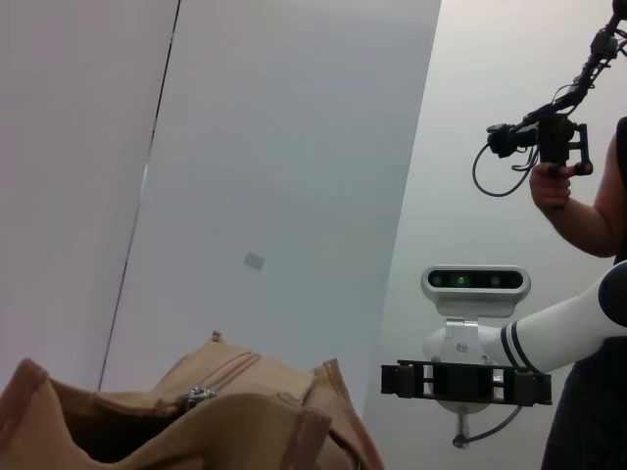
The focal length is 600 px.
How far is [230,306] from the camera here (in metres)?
0.90

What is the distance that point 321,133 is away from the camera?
3.000 feet

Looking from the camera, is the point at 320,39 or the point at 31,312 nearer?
the point at 31,312

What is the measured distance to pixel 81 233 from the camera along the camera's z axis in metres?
0.81

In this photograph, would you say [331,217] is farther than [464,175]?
No

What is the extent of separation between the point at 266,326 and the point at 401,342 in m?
1.25

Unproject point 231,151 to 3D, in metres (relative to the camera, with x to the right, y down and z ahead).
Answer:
(-0.118, -0.136, 0.936)

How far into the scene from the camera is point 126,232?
935mm

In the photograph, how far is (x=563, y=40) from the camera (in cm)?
224.1

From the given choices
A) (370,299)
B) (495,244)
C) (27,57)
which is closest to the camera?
(27,57)

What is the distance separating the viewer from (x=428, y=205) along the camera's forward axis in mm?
2188

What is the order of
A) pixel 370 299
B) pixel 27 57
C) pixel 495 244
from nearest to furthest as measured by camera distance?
pixel 27 57
pixel 370 299
pixel 495 244

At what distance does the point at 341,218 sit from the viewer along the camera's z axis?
893 millimetres

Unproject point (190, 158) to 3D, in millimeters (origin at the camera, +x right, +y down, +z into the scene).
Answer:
(-184, -126, 946)

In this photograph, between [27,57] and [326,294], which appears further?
[326,294]

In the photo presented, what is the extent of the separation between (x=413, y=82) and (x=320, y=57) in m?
0.15

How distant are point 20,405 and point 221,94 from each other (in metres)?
0.77

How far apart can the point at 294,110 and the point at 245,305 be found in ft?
1.02

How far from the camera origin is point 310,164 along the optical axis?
2.990 ft

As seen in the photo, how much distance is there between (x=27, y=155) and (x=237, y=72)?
14.88 inches

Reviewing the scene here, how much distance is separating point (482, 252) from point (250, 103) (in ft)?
4.65

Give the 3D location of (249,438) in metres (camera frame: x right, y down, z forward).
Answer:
(-0.022, 0.078, 0.232)

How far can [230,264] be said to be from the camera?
91.1 centimetres
